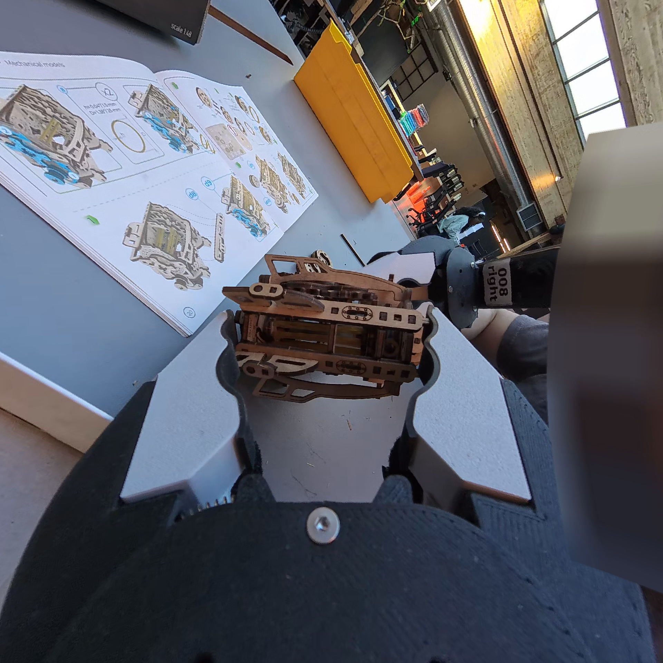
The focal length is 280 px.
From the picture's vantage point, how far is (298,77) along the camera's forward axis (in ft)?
1.670

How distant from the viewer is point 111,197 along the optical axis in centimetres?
14.0

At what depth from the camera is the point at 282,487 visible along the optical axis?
151 mm

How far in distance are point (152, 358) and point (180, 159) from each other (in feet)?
0.462

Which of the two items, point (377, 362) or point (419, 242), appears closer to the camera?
point (377, 362)

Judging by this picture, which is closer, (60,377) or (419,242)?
(60,377)

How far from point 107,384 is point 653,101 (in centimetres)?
552.3

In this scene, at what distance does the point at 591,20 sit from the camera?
3.941 m

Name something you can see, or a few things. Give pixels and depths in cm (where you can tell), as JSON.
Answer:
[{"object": "small wooden wheel", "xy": [321, 256]}, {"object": "yellow bin", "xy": [351, 118], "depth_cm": 52.4}, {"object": "open instruction booklet", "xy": [143, 161], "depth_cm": 16.2}, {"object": "half-built wooden model", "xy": [326, 333], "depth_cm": 13.0}]

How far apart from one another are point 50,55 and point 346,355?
21.3 centimetres

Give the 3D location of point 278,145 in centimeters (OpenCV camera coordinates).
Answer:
(-6.4, -22.4, 33.5)

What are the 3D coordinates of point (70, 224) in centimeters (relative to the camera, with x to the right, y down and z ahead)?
(-11.2, -4.6, 11.9)

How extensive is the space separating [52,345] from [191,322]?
0.054 m

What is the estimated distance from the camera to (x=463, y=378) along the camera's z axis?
8.7 centimetres

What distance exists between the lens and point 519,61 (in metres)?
4.964

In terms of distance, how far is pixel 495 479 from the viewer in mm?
61

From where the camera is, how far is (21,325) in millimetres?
95

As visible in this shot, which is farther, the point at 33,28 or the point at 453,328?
the point at 33,28
